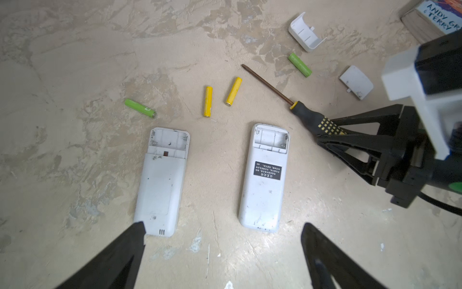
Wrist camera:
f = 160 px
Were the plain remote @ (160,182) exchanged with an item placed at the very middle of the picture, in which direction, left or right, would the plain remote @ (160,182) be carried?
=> Right.
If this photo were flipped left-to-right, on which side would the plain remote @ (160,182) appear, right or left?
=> Right.
